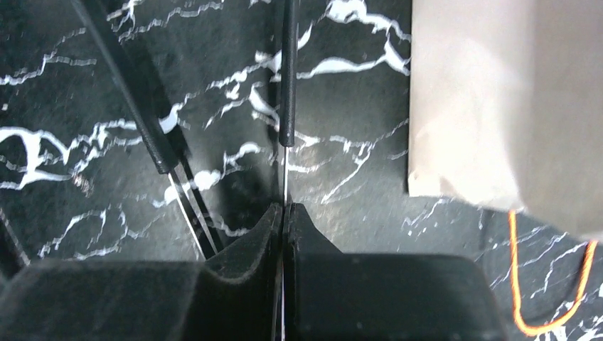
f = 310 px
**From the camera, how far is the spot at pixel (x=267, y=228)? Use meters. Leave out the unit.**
0.107

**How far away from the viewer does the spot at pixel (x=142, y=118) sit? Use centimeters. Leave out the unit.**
13.5

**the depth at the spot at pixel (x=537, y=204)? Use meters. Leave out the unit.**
0.120

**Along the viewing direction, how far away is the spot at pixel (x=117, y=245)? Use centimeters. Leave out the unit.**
15.0

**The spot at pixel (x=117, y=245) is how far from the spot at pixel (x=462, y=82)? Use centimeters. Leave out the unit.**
18.1

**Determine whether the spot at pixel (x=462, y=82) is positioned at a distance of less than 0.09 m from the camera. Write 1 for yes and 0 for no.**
0

